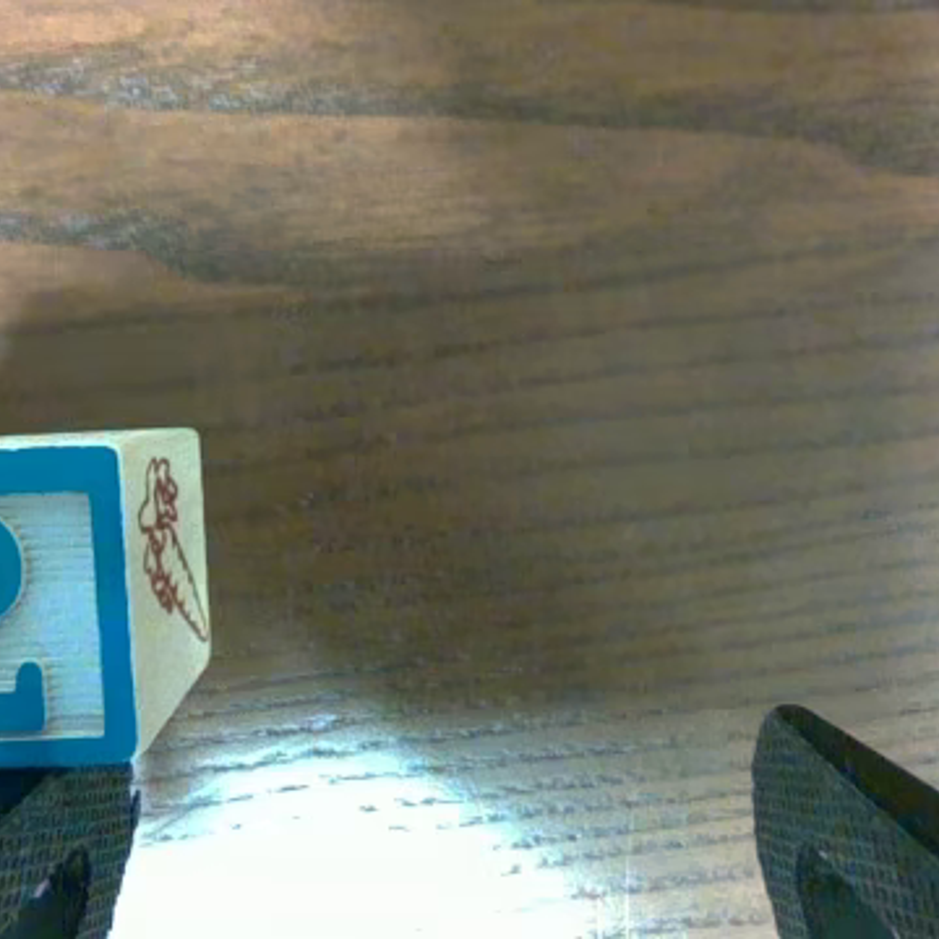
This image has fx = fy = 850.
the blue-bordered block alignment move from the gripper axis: Left: 0.037 m and up: 0.033 m
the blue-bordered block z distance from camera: 0.073 m
